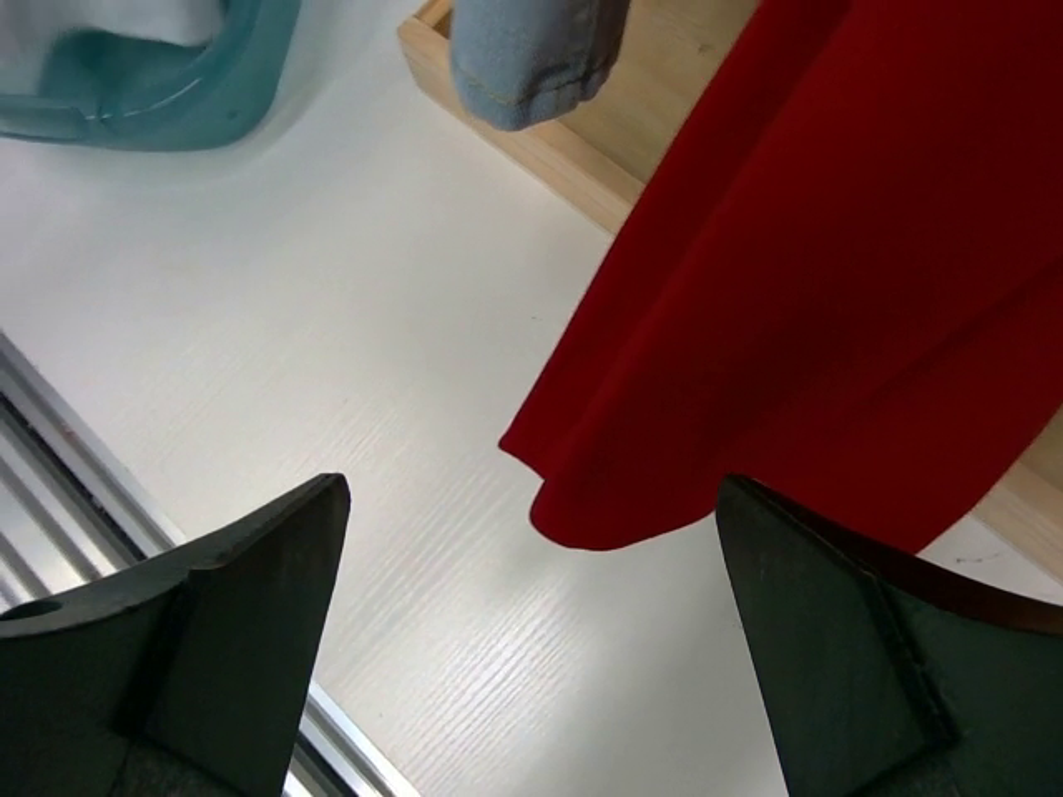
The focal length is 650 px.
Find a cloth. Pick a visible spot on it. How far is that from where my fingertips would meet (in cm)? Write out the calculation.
Where the fingertips would meet: pixel (530, 490), depth: about 14.9 cm
Cloth: pixel (529, 58), depth: about 16.5 cm
Ahead = object depth - fingertip depth = 16.5 - 14.9 = 1.6 cm
Right of the fingertips: about -0.1 cm
Down from the fingertips: about -10.8 cm
Straight-line distance = sqrt(ahead^2 + right^2 + down^2) = sqrt(1.6^2 + (-0.1)^2 + (-10.8)^2) = 10.9 cm
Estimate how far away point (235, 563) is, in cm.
9.4
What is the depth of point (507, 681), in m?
0.36
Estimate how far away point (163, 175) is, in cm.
45.0
